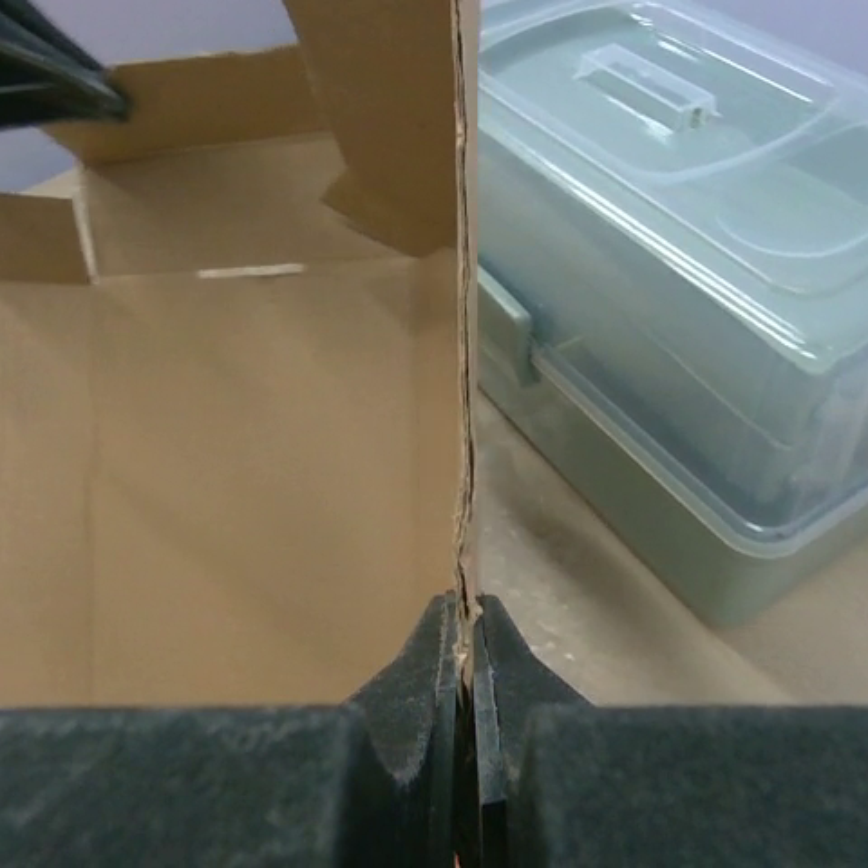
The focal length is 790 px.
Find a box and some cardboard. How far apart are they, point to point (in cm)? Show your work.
Box: pixel (774, 248), depth: about 31.2 cm
Cardboard: pixel (225, 462), depth: about 40.1 cm
Difference in the image plane: about 26.2 cm
Depth difference = 40.1 - 31.2 = 8.9 cm
Distance = sqrt(difference in the image plane^2 + depth difference^2) = sqrt(26.2^2 + 8.9^2) = 27.7 cm
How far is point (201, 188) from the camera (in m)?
0.402
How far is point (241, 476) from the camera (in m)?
0.399
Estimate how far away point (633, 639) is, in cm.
44.0
